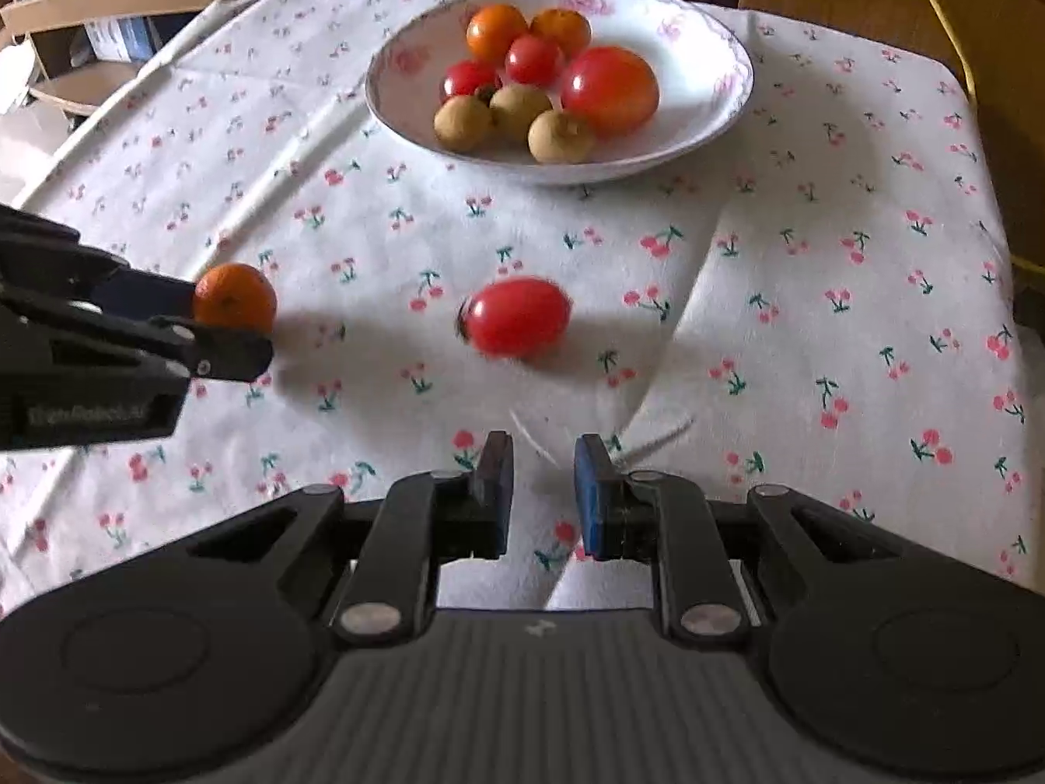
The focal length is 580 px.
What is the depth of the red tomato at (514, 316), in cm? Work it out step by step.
Real size ≈ 2.7 cm
Endpoints: (514, 276), (514, 358)
Apparent size = 358 − 276 = 82 px
Distance = focal length × real size / apparent size = 580 × 2.7 / 82 = 19.1 cm
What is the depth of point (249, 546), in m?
0.073
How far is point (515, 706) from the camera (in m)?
0.044
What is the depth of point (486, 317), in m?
0.184
